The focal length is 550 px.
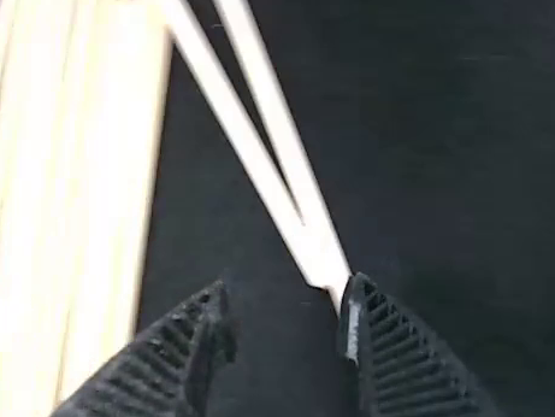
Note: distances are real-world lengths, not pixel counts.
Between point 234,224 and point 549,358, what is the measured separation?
107 millimetres

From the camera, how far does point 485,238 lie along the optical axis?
17.3 centimetres

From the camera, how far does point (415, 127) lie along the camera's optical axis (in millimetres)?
175

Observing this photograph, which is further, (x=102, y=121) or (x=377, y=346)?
(x=102, y=121)

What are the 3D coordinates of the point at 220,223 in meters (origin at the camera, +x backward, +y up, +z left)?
(-0.169, -0.005, 0.018)

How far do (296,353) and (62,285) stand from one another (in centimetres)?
7.3

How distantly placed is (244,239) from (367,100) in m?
0.06

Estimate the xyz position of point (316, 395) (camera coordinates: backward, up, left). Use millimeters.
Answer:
(-165, -57, -12)

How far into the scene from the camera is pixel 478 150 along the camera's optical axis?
17.6 cm

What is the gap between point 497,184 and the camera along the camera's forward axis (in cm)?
17.5

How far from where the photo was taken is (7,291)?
16.2cm

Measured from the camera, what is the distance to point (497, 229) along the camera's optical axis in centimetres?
17.4

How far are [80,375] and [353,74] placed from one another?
0.407 ft

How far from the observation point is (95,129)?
6.58 inches

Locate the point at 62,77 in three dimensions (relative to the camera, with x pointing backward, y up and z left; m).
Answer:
(-0.168, 0.040, 0.066)

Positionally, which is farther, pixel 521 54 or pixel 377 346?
pixel 521 54

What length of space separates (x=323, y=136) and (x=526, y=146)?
2.58 inches

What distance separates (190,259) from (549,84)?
128 millimetres

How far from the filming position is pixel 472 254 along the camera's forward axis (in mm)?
172

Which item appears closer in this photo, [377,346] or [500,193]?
[377,346]

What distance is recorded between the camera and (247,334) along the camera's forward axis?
166 mm
